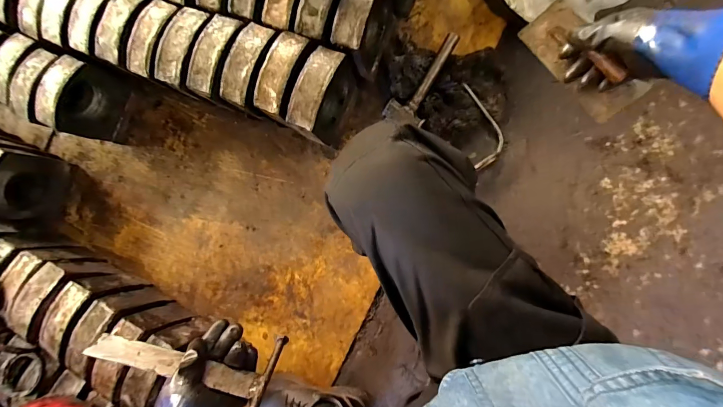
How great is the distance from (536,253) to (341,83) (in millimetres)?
552

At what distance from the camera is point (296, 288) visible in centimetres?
82.2

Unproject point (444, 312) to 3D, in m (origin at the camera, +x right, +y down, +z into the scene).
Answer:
(0.080, 0.106, 0.339)

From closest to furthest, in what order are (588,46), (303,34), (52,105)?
(588,46) < (303,34) < (52,105)

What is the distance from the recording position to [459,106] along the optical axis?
0.753 metres

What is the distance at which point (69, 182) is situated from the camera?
919mm

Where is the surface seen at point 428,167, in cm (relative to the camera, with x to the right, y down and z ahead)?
(6.0, -3.2, 31.4)

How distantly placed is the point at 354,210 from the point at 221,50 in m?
0.543

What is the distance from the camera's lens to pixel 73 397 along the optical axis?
2.279ft

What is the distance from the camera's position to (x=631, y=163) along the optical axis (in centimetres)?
73.9

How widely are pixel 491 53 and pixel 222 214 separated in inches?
28.81

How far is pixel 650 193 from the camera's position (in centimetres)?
73.5

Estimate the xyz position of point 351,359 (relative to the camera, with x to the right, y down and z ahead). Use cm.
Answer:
(-2.4, 35.7, 79.6)

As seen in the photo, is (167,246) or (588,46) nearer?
(588,46)

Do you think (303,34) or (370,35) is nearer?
(303,34)

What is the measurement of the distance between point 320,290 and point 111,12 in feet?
2.455

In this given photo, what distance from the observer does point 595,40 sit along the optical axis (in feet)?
1.522

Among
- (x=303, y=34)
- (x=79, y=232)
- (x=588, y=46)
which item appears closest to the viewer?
(x=588, y=46)

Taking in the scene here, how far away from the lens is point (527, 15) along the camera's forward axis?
0.663 meters

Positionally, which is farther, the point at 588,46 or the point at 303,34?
the point at 303,34

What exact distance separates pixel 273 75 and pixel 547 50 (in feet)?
1.552

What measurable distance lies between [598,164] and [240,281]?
0.863 meters

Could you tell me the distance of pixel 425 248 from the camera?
0.314 meters
